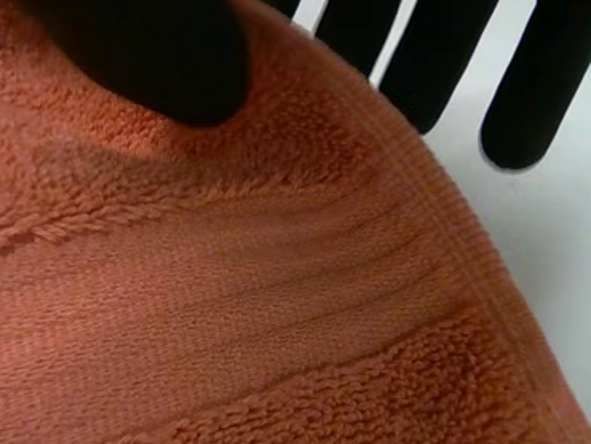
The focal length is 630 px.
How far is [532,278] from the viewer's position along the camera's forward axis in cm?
16.8

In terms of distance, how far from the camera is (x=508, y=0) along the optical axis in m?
0.311

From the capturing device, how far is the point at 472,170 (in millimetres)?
198

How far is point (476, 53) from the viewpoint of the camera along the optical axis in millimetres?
258

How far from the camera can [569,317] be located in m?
0.160

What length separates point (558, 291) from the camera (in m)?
0.166

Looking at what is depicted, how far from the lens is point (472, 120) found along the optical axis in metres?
0.220

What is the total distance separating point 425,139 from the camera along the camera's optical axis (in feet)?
0.679

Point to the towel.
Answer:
(130,326)

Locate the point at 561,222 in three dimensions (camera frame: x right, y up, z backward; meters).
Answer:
(0.080, 0.000, -0.187)
